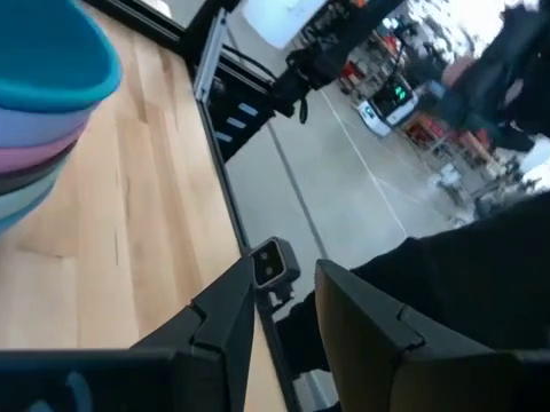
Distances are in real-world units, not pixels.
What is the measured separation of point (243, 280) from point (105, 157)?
0.33 metres

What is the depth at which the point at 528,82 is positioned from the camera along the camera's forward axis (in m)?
0.34

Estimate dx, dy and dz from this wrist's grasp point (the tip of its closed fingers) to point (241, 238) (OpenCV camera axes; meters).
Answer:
(-0.044, 0.019, 0.336)

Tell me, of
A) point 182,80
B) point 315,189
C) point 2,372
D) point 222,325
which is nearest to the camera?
point 2,372

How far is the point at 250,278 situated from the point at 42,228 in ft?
0.83

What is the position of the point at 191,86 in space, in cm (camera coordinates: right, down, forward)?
(-13.4, -19.2, 59.1)

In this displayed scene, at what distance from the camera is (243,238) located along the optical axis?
0.45 metres

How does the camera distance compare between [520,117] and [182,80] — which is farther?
[182,80]

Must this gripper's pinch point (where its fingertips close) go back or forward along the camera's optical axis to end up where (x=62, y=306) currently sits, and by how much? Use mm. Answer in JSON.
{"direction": "forward", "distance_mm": 142}

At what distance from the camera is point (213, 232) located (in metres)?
0.42

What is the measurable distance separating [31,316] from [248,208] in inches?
74.57

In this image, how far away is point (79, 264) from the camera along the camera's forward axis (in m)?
0.28

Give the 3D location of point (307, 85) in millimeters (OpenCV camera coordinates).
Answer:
(64, -243, 754)

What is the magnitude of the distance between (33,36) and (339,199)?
9.934 feet

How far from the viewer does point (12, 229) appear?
0.26 meters

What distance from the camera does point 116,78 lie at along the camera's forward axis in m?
0.19

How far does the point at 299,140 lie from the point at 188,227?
3.01 metres

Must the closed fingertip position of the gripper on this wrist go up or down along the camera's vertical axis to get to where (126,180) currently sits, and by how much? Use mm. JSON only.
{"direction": "up", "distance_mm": 47}

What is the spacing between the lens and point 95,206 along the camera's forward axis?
0.32 m

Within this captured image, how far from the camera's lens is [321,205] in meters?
2.86

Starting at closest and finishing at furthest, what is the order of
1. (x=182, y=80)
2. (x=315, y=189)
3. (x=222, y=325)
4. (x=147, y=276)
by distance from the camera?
(x=222, y=325)
(x=147, y=276)
(x=182, y=80)
(x=315, y=189)

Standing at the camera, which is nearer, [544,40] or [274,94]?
[544,40]

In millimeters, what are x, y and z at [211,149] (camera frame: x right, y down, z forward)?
(-90, -79, 517)

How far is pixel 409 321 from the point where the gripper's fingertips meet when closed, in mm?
46

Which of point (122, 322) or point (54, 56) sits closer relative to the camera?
point (54, 56)

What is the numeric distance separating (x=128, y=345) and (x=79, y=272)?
0.07 metres

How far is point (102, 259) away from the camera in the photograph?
0.30 metres
